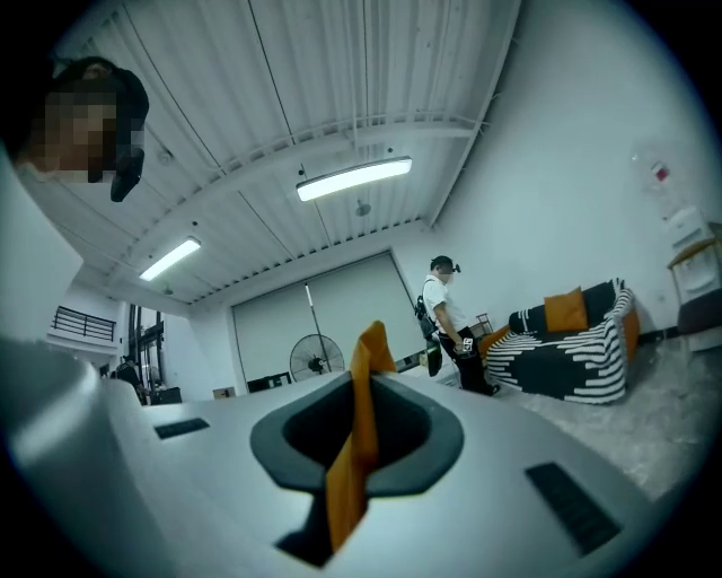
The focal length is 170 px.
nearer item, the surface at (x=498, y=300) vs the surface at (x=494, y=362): surface at (x=494, y=362)
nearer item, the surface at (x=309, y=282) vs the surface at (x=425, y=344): surface at (x=425, y=344)
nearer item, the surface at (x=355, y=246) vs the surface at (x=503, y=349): surface at (x=503, y=349)
